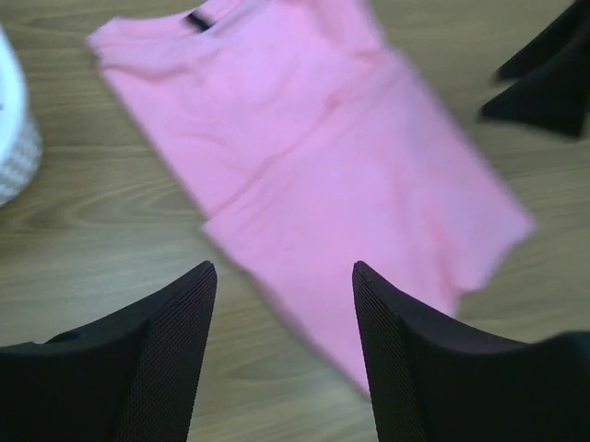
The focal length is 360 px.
Operator: How far is pixel (40, 107) from where the picture was taken? A rough figure will do.
Robot: 28 centimetres
Operator: How far is pixel (362, 424) from where the picture was taken? A rough figure will do.
Robot: 30 centimetres
Operator: How far is pixel (504, 324) from where the picture was taken? A rough figure will do.
Robot: 35 centimetres
Operator: How far is pixel (221, 265) from where the picture was taken? A rough figure will do.
Robot: 30 centimetres
Operator: How far is pixel (159, 166) from where the picture was taken? A rough figure will do.
Robot: 30 centimetres
Operator: How far is pixel (97, 122) from where the picture was taken? A rough figure will do.
Robot: 29 centimetres
Operator: From the viewpoint of this shot, is pixel (74, 176) under 57 centimetres away?
Robot: Yes
